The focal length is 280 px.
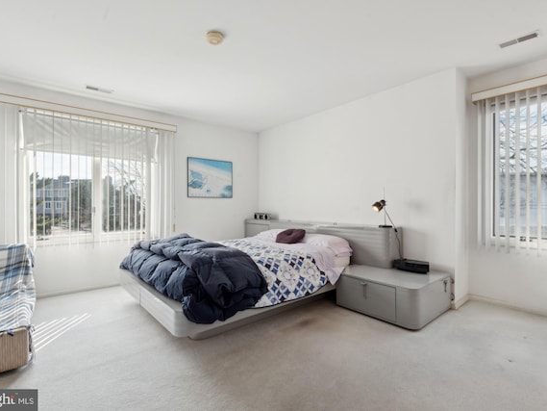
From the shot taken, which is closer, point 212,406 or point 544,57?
point 212,406

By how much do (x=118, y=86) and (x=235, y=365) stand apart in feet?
11.0

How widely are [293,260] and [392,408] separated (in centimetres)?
153

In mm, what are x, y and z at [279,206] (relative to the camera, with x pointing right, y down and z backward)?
(110, 16, -5151)

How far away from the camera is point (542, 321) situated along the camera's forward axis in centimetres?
265

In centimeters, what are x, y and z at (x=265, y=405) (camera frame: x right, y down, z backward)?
(-4, 114, -160)

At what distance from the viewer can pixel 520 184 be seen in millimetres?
2880

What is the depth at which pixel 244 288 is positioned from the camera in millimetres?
2339

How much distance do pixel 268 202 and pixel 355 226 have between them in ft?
7.08

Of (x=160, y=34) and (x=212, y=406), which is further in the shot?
(x=160, y=34)

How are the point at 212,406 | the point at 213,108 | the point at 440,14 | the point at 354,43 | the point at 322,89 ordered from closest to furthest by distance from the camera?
the point at 212,406 < the point at 440,14 < the point at 354,43 < the point at 322,89 < the point at 213,108

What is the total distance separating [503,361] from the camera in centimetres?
201

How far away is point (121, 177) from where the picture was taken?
4009mm

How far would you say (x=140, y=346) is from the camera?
2299 millimetres

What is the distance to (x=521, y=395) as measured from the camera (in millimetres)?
1648

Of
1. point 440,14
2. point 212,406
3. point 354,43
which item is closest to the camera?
point 212,406

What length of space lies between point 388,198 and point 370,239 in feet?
1.95

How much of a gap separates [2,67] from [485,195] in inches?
213

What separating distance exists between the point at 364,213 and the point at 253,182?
2485 mm

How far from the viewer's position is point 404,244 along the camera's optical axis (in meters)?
3.39

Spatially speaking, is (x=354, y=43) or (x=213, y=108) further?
(x=213, y=108)

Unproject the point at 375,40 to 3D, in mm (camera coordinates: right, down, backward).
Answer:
(906, -1460, -2475)

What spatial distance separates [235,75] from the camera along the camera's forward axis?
125 inches
